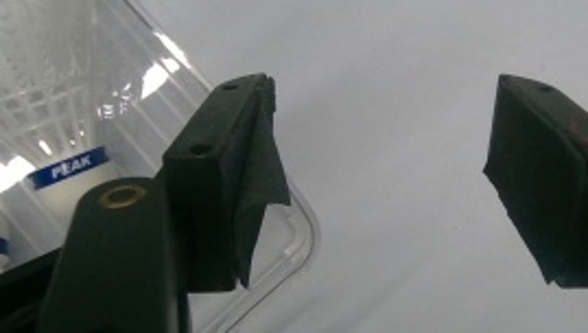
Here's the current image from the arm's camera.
In camera coordinates, point (477, 237) has a depth of 0.20 m.
The estimated depth of point (442, 36) from the camera is 0.21 m.
The camera is separated from point (101, 253) by 0.07 m.
Point (217, 224) is at a depth of 0.08 m.
Taking depth into account, point (442, 36) and point (562, 73) are 0.06 m apart.
Measured from the camera, point (357, 237) is 0.20 m away.
Point (562, 73) has a depth from the camera of 0.21 m.
